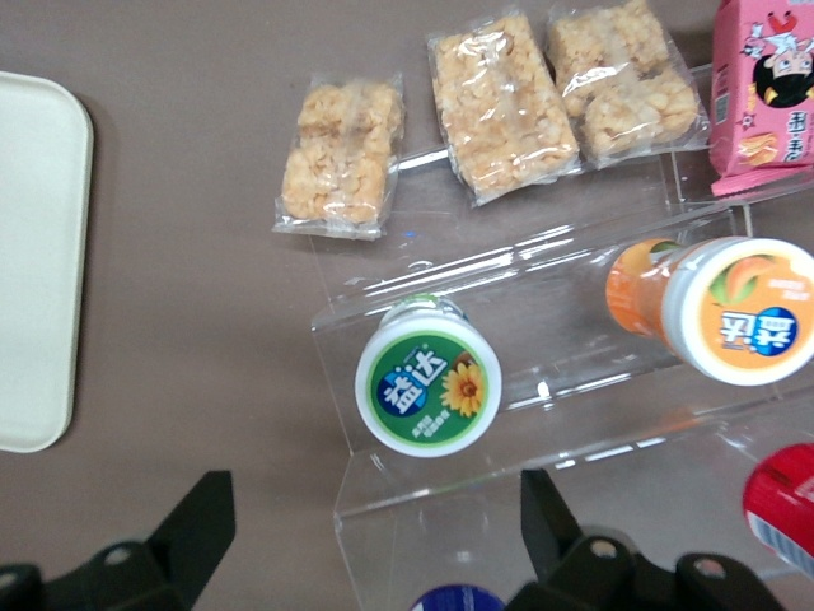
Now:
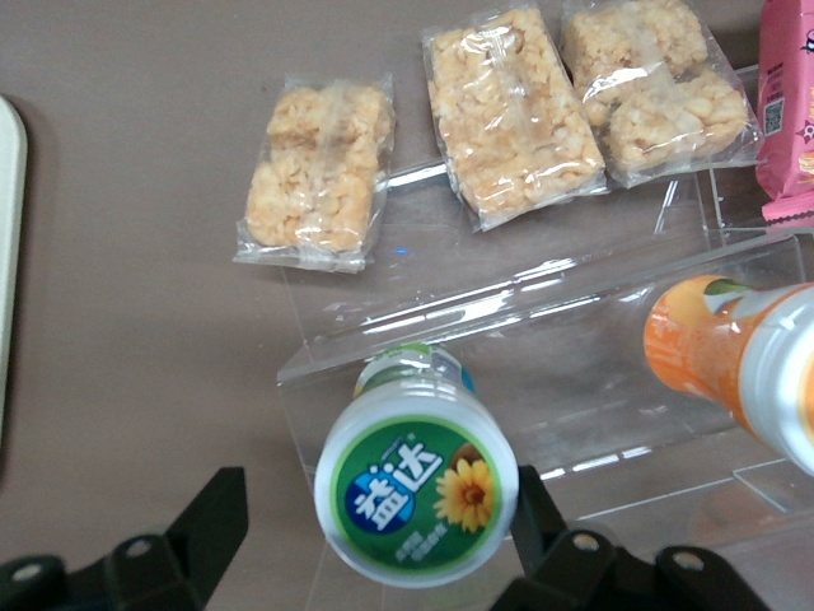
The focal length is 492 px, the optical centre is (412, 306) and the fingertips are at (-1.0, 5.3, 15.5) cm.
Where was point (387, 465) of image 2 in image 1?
[407, 366]
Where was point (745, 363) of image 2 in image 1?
[665, 297]
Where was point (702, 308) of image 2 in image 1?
[646, 262]
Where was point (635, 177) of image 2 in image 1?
[605, 160]
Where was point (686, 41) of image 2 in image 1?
[650, 44]
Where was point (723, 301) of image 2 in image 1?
[661, 256]
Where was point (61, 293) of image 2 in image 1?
[122, 264]
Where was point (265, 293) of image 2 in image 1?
[294, 261]
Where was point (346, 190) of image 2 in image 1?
[365, 172]
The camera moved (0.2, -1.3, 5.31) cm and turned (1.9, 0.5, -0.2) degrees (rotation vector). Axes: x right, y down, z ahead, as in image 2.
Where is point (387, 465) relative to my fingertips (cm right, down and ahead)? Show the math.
Same point in image 1: (407, 366)
Lens distortion: small
Without the rotation = (407, 366) rotated by (-1.9, -0.5, 0.2) degrees = (402, 383)
Disparity in y = 383 − 465 = -82 px
Pixels from centre = 383 − 306 = 77 px
Depth = (focal length × move down − pixels from centre × move ahead) ÷ disparity = (492 × (-1.3) − 77 × 5.31) ÷ (-82) = (-639.6 − 408.87) ÷ (-82) = -1048.47 ÷ (-82) = 12.8 cm
Right of the camera = (x − centre x) × depth ÷ focal length = (387 − 412) × 12.8 ÷ 492 = -0.7 cm
Down from the camera = (y − centre y) × depth ÷ focal length = (465 − 306) × 12.8 ÷ 492 = 4.1 cm
Offset = (right, down, depth) − fingertips = (-0.7, 4.1, 12.8) − (-1.0, 5.3, 15.5) = (0.3, -1.2, -2.7) cm
Would closing now pinch that exact spot? maybe
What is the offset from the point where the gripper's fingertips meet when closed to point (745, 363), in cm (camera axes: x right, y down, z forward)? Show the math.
Same point in image 1: (665, 297)
Lens distortion: small
Without the rotation = (665, 297) rotated by (-1.9, -0.5, 0.2) degrees = (660, 314)
Disparity in x = 660 − 745 = -85 px
Pixels from centre = 660 − 412 = 248 px
Depth = (focal length × move right − pixels from centre × move ahead) ÷ disparity = (492 × 0.2 − 248 × 5.31) ÷ (-85) = (98.4 − 1316.88) ÷ (-85) = -1218.48 ÷ (-85) = 14.3 cm
Right of the camera ≈ 9.8 cm
Down from the camera ≈ 1.7 cm
Offset = (right, down, depth) − fingertips = (9.8, 1.7, 14.3) − (-1.0, 5.3, 15.5) = (10.8, -3.6, -1.2) cm
Would closing now pinch that exact spot? no
